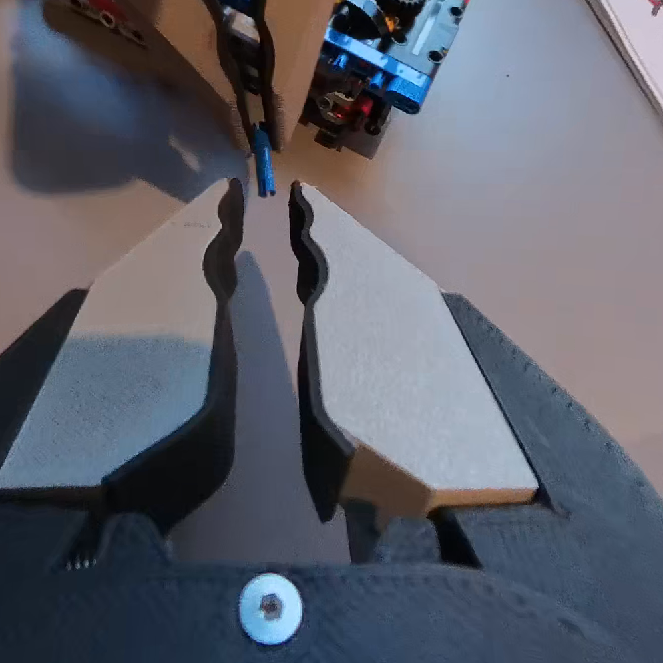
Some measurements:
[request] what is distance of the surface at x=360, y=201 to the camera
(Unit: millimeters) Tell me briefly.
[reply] Roughly 233 mm from the viewpoint.
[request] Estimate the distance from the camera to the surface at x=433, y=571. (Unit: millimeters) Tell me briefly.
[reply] About 59 mm.
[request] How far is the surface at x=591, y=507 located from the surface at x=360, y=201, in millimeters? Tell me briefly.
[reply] Estimated: 181 mm.
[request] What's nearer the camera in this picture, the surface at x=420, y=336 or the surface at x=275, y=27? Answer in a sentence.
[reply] That's the surface at x=420, y=336.
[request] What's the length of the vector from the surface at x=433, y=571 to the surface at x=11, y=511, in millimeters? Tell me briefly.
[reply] Just about 47 mm.
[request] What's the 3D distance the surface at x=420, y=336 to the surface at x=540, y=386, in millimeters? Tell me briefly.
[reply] approx 18 mm
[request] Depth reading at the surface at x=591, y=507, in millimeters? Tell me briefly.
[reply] Somewhere near 71 mm.
